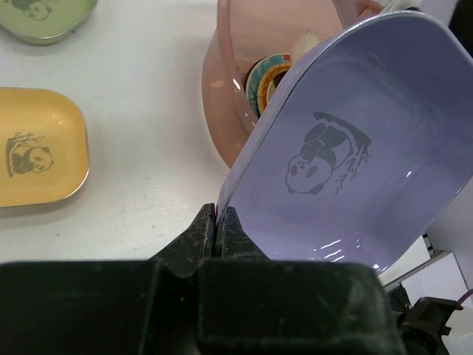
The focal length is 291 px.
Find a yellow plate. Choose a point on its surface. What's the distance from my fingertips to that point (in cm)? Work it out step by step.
Where the fingertips would meet: pixel (220, 213), depth ≈ 14.9 cm
Yellow plate: pixel (37, 144), depth ≈ 36.6 cm
Forward = object depth − fingertip depth = 36.6 − 14.9 = 21.7 cm
Right of the fingertips ≈ -24.1 cm
Down from the fingertips ≈ -6.2 cm
Distance = √(forward² + right² + down²) = √(21.7² + (-24.1)² + (-6.2)²) = 33.0 cm
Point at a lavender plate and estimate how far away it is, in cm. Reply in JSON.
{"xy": [355, 163], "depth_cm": 17.8}
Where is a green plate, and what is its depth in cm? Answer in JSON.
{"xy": [44, 18], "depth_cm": 40.8}
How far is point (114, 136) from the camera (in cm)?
41.0
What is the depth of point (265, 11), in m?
0.591
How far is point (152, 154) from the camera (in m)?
0.426
